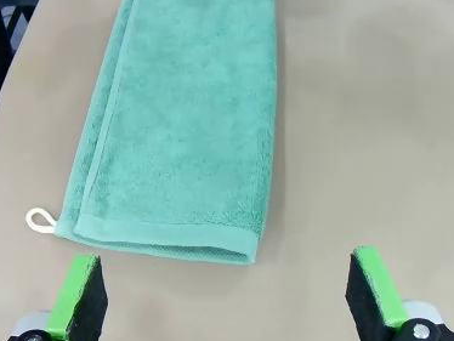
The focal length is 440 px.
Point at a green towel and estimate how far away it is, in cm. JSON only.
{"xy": [171, 170], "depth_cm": 38.1}
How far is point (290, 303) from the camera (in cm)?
32.9
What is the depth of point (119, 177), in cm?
37.8
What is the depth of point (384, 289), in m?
0.109
